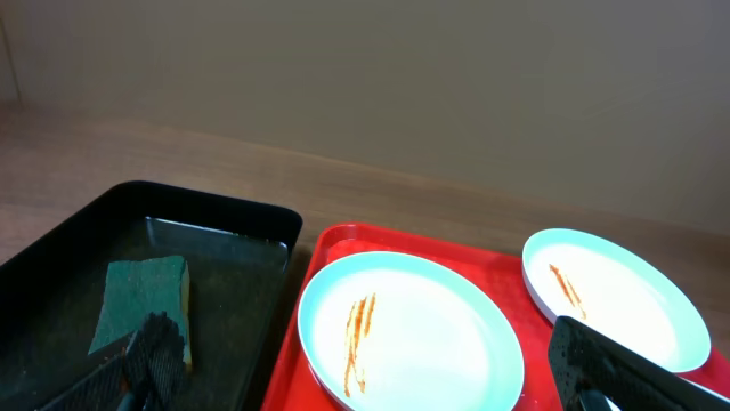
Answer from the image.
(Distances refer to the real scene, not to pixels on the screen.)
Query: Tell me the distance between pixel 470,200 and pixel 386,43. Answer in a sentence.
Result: A straight line from pixel 470,200 to pixel 386,43 would be 268 mm long.
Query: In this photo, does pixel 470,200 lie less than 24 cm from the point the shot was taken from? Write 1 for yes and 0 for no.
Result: 0
